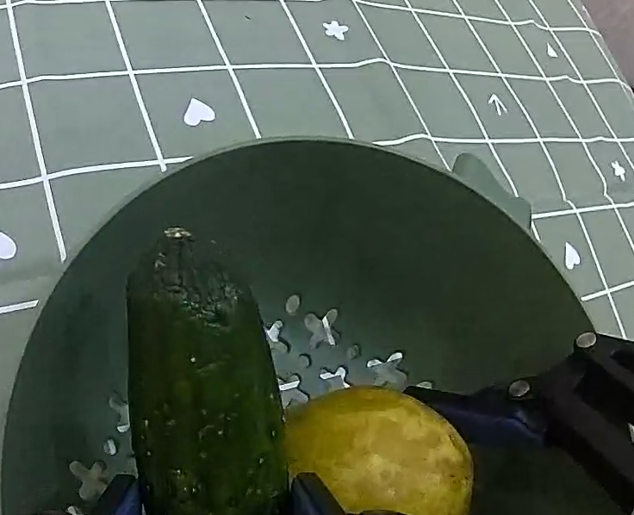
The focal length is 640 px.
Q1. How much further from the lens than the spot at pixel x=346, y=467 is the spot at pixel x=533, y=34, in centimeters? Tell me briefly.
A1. 25.6 cm farther.

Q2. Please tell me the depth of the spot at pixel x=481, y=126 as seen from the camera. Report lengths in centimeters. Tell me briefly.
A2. 35.1 cm from the camera.

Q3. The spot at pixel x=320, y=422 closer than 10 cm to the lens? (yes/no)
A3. No.

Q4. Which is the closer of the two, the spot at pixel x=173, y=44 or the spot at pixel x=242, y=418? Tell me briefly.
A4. Closer: the spot at pixel x=242, y=418

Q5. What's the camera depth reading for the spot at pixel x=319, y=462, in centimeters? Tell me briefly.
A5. The spot at pixel x=319, y=462 sits about 17.7 cm away.

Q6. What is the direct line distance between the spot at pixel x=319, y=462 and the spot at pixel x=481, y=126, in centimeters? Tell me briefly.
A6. Around 23.8 cm, point to point.

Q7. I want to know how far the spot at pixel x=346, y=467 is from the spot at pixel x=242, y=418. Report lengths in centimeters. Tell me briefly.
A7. About 6.3 cm apart.

